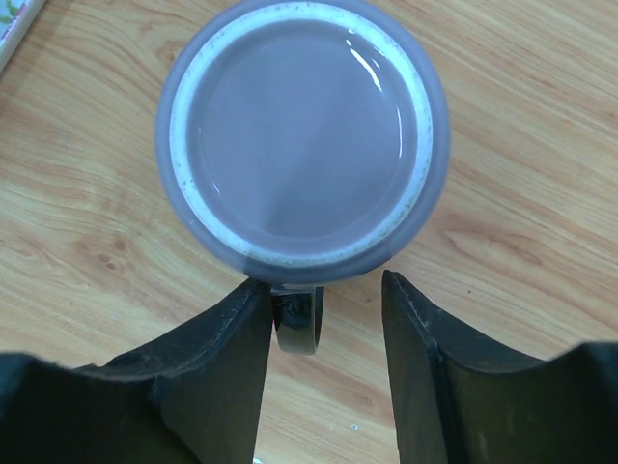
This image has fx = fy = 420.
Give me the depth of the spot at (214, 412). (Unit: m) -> 0.07
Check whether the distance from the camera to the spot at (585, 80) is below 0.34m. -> yes
